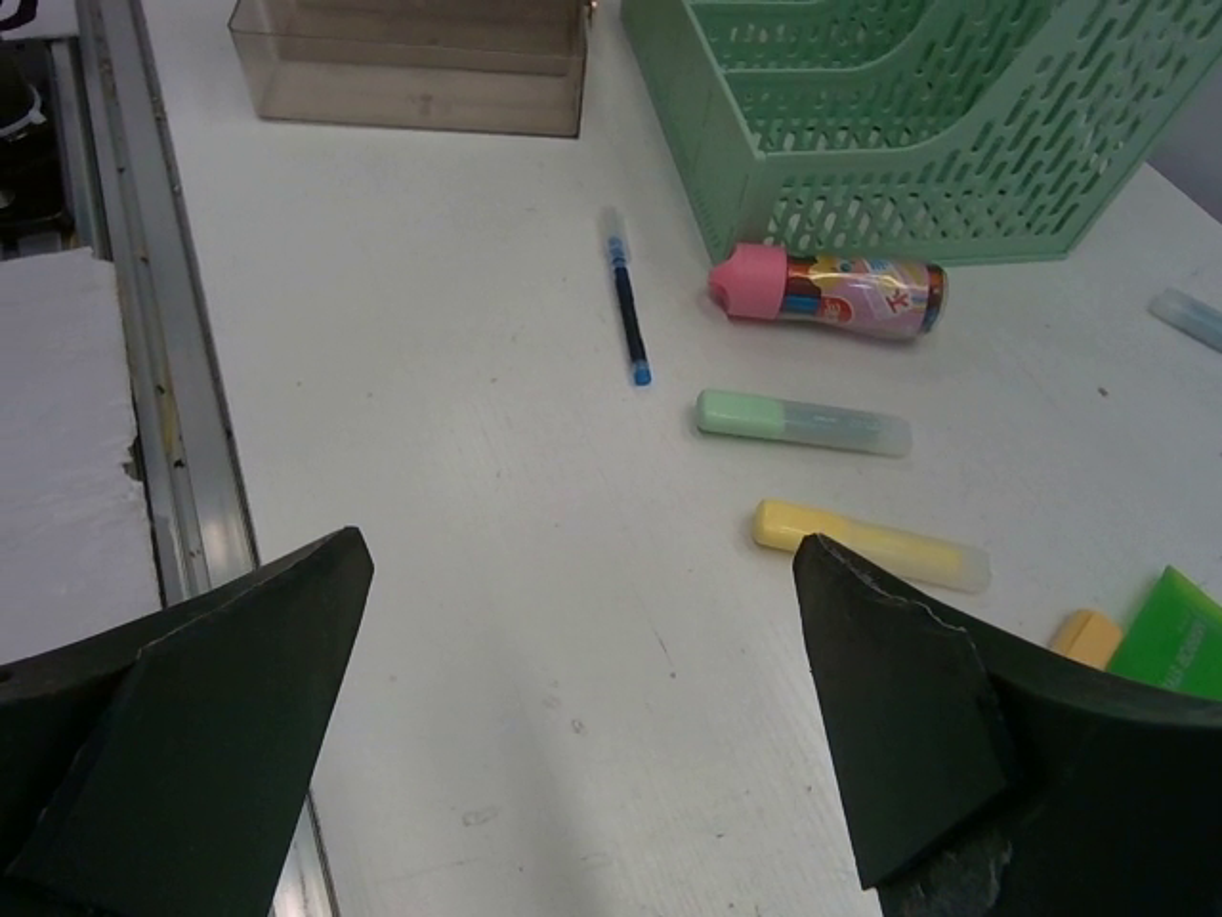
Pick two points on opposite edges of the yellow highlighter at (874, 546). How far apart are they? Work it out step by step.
Physical size ≈ 12.0 cm
Edges: (754, 519), (989, 573)
Size in the image = √((989 - 754)² + (573 - 519)²) = 241 px
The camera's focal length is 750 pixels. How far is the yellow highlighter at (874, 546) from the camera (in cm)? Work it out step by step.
Distance = focal length × physical size / size in the image = 750 × 12.0 / 241 = 37.3 cm
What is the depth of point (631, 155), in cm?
53.2
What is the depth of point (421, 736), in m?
0.307
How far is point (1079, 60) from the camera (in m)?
0.386
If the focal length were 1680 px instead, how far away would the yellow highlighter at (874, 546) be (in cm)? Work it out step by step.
Distance = focal length × physical size / size in the image = 1680 × 12.0 / 241 = 83.7 cm
